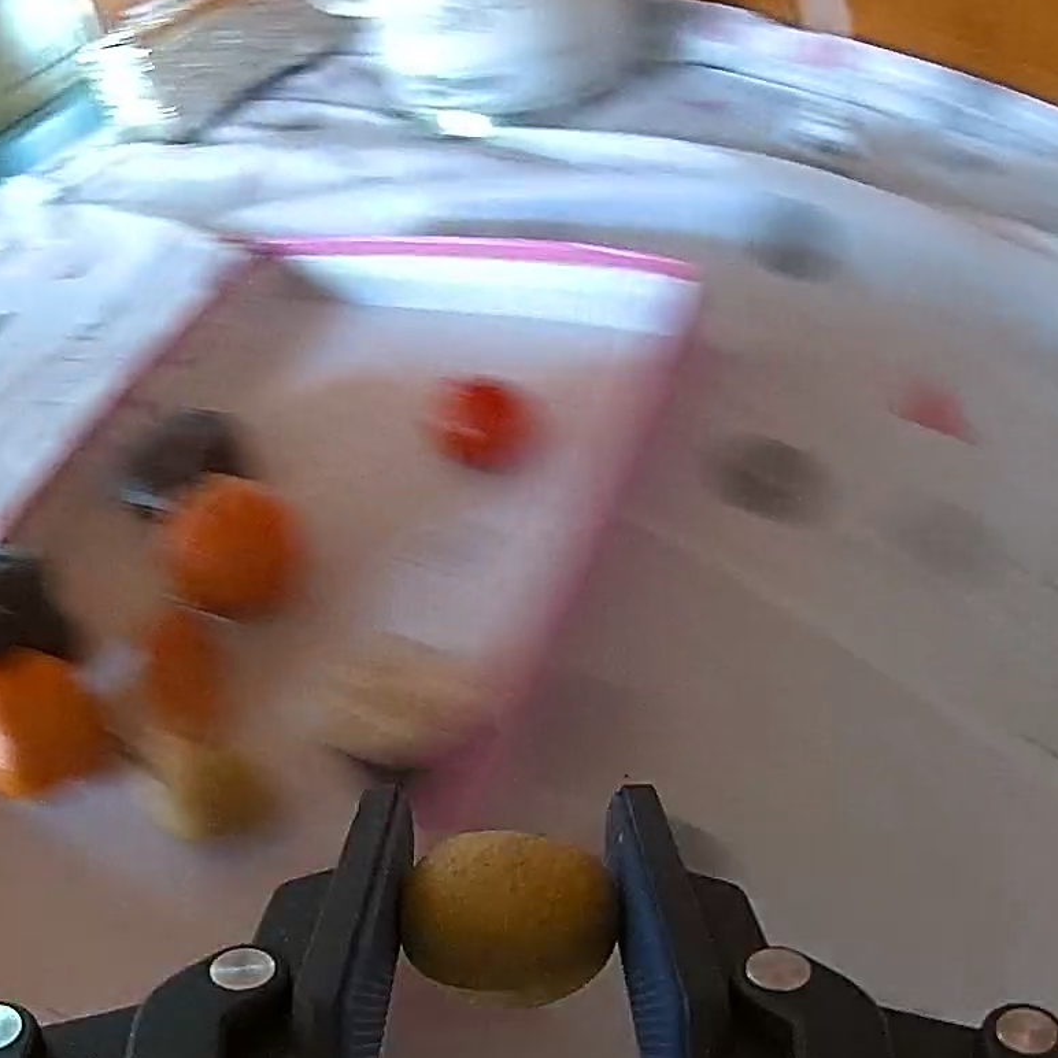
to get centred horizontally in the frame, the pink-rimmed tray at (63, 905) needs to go right.
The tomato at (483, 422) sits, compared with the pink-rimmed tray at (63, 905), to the right in the photo.
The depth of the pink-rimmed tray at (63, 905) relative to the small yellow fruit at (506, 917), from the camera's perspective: farther.
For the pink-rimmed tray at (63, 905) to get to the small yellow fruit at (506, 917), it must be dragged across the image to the right.
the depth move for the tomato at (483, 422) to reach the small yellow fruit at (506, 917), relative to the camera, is closer
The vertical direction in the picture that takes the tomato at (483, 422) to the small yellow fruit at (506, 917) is down.
